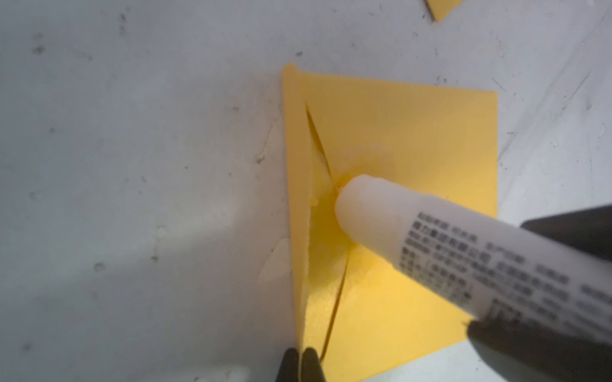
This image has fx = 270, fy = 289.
[INFO] z offset point x=339, y=211 from point x=39, y=259 (inches): 1.2
[INFO] sensor-to-point x=434, y=7 distance (inches): 4.6
[INFO] distance from camera to point x=153, y=379 (inches): 3.0
[INFO] point x=427, y=242 range from camera (inches): 2.9
[INFO] 3D dist point x=339, y=211 to point x=427, y=242 (inches): 1.3
[INFO] point x=315, y=372 camera distance (inches): 3.1
[INFO] d(point x=39, y=259, point x=153, y=379) (inches): 1.7
[INFO] lens-to-point x=211, y=331 distance (inches): 3.3
